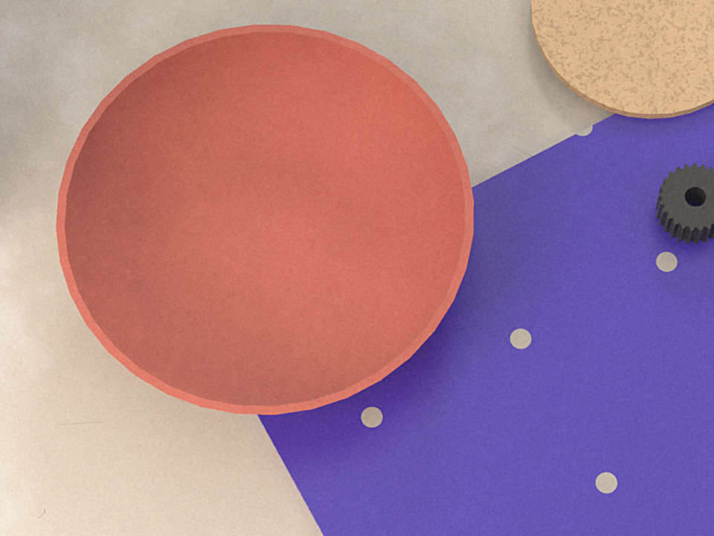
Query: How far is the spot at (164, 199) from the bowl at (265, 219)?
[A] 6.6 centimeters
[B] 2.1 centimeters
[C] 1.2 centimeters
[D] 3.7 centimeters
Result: [D] 3.7 centimeters
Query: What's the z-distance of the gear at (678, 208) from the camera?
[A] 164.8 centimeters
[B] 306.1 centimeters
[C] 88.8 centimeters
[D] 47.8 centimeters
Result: [C] 88.8 centimeters
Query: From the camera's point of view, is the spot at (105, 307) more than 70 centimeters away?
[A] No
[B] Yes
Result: [B] Yes
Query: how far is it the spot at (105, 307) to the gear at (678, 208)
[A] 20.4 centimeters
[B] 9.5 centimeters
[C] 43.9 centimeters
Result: [A] 20.4 centimeters
